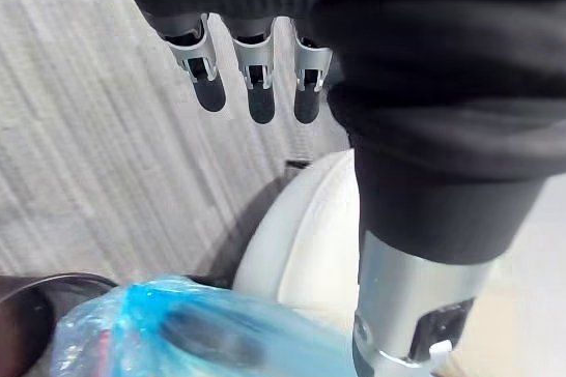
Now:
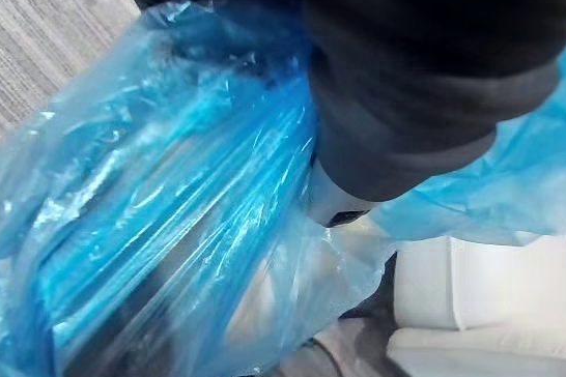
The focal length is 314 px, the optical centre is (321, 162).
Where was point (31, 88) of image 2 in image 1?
out of view
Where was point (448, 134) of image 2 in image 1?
on the gripper
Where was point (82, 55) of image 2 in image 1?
out of view
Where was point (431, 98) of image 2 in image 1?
on the gripper
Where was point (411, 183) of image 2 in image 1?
on the gripper
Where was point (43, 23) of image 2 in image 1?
out of view
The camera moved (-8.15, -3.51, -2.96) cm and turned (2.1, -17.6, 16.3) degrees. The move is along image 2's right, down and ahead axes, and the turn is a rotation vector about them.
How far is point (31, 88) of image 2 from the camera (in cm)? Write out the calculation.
In image 1: out of view, so can't triangulate
Depth ~ 54.6 cm
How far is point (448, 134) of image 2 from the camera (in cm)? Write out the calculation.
In image 1: it moves with the camera, so can't triangulate
Depth ~ 6.0 cm
